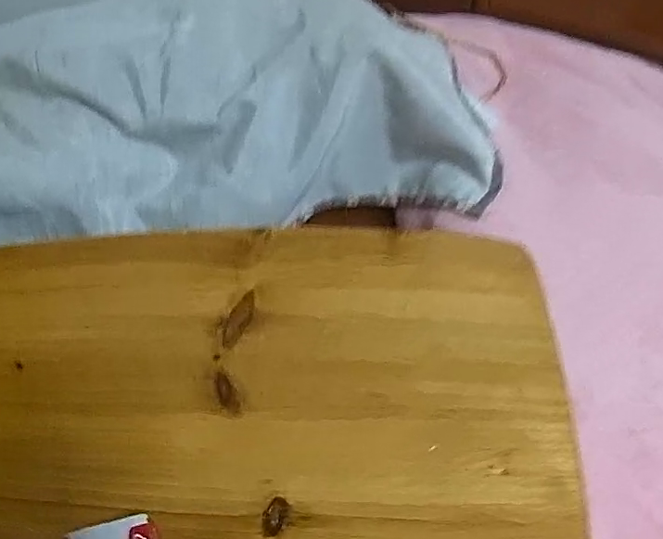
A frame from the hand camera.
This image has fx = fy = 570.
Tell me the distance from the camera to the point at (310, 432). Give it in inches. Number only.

9.4

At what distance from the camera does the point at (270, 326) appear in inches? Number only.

10.9

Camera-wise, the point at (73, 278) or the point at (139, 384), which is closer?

point at (139, 384)

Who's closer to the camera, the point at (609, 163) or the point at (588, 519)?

point at (588, 519)

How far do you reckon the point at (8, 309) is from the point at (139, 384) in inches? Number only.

3.9

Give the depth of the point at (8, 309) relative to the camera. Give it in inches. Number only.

11.1

